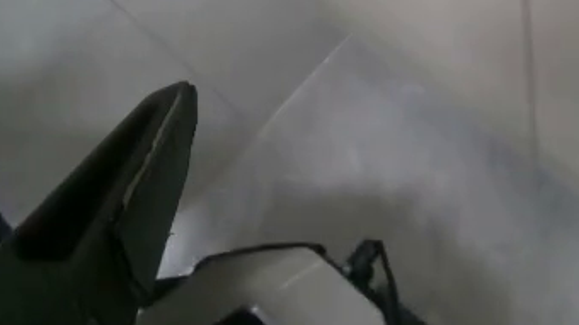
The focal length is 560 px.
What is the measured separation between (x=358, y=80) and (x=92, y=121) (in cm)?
44.1

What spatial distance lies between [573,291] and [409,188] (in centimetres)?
28.5

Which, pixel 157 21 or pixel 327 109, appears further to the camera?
pixel 327 109

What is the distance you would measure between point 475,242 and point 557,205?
0.440 feet

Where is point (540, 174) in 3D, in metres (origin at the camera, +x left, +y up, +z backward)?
(-0.385, -0.020, -0.811)

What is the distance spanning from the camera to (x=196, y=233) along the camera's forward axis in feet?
3.401

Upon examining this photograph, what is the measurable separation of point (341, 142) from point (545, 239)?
0.371 meters

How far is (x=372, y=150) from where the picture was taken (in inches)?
36.95

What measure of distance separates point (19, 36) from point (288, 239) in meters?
0.502

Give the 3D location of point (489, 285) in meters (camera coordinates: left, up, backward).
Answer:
(-0.293, -0.180, -0.797)

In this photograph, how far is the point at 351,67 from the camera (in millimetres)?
1001

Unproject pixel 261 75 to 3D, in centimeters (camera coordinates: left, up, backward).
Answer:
(4.5, 14.8, -94.3)

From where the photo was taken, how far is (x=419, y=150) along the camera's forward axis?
2.964 feet

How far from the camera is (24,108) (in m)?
0.738

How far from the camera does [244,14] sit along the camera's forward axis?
0.836m

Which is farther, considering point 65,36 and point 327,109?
point 327,109

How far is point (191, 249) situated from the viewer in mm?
1033

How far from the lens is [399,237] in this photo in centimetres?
87.6

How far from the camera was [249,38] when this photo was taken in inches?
34.35

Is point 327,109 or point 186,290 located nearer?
point 186,290

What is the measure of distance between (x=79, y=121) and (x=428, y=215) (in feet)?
1.728
